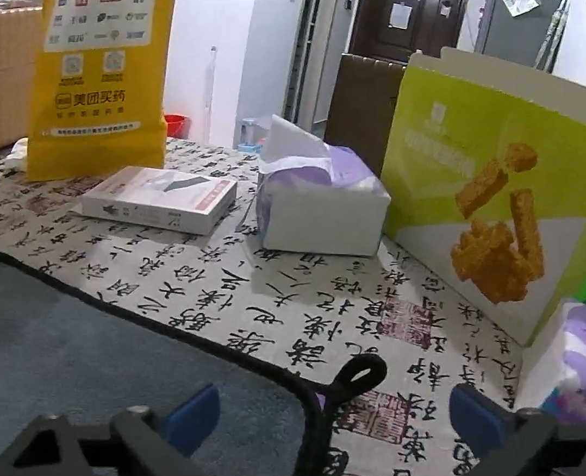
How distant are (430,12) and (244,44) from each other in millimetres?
2543

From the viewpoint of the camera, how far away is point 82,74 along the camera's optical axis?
1.224ft

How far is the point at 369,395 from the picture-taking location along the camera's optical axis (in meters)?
0.211

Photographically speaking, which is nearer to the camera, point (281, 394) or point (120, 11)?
point (281, 394)

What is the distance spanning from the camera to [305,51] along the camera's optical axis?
3503mm

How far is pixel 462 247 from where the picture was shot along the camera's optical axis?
308mm

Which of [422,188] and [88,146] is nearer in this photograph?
[422,188]

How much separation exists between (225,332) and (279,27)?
3.164 metres

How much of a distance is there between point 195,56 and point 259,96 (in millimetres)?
605

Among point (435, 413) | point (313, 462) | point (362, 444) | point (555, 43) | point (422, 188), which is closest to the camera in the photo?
point (313, 462)

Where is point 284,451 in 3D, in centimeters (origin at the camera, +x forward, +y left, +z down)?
(16.0, 0.6, 9.3)

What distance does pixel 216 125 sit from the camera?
2.869 meters

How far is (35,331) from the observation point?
201 mm

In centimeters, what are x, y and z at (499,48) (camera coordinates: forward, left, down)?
(235.4, -138.9, -139.7)

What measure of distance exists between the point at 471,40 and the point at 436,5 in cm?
56.1

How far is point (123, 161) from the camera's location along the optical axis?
0.459 meters

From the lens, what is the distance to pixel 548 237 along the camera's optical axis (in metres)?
0.238

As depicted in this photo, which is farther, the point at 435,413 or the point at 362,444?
the point at 435,413

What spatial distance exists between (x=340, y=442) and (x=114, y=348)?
5.15 inches

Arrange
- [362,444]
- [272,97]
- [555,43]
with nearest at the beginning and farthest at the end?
[362,444] → [555,43] → [272,97]

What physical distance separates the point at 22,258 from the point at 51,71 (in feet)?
0.708

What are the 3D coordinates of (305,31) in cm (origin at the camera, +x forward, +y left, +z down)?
(333.8, -6.5, -189.0)

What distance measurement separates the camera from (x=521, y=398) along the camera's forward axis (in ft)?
0.644
